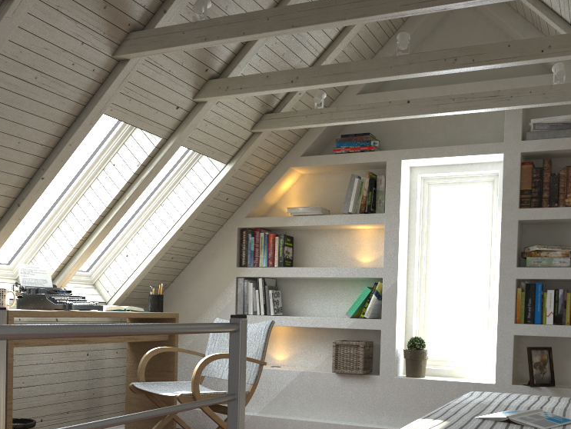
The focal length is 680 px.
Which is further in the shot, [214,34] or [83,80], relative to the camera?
[83,80]

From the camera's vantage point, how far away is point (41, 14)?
8.67ft

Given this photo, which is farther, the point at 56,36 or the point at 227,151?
the point at 227,151

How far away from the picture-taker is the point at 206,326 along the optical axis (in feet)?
4.88

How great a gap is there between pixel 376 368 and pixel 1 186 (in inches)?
96.7

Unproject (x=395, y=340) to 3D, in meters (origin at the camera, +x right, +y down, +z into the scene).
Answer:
(0.67, 0.76, 4.05)

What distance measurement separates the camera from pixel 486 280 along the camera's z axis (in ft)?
13.8

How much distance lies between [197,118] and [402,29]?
150 centimetres

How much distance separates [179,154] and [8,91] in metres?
1.54

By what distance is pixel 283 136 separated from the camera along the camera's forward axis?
4.36 metres

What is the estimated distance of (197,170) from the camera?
425 cm

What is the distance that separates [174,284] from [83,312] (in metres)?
1.36

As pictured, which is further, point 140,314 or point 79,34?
point 140,314

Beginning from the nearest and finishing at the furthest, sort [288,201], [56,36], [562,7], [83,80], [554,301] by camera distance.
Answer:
[56,36], [83,80], [562,7], [554,301], [288,201]

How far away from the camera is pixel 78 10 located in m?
2.73

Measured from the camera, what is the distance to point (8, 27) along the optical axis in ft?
8.33

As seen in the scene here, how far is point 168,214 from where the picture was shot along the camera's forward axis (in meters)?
4.30

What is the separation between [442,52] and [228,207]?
6.49 feet

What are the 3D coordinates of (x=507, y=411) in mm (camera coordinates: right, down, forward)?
(853, 748, 2485)

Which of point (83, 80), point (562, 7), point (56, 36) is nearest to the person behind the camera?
point (56, 36)

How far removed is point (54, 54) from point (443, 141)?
2417 millimetres

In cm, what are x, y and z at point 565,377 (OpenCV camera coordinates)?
(163, 94, 379)

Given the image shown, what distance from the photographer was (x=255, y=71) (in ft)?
12.1
